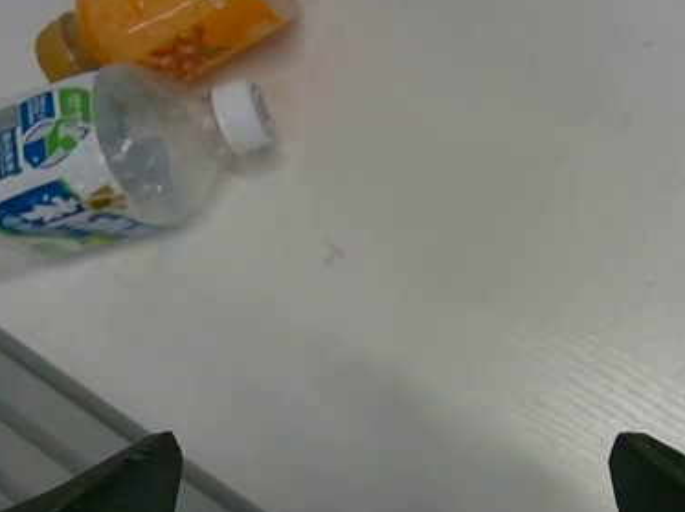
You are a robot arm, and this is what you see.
**If the image is given a quarter turn clockwise, would the bottle @ (96, 158) end up below or above the white cap @ (239, 103)?**
Above

**If the white cap @ (239, 103) and the bottle @ (96, 158) were each laid flat in a case, which would need the shorter case, the bottle @ (96, 158) or the white cap @ (239, 103)?**
The white cap

**Which edge of the photo, right or left, is the bottle @ (96, 158) farther from?**
Right

**Trimming one side off the image so that the white cap @ (239, 103) is cut out, which side goes, the right or left?**
Left

**Is it a mistake to think the white cap @ (239, 103) is larger in real life than the bottle @ (96, 158)?**
Yes

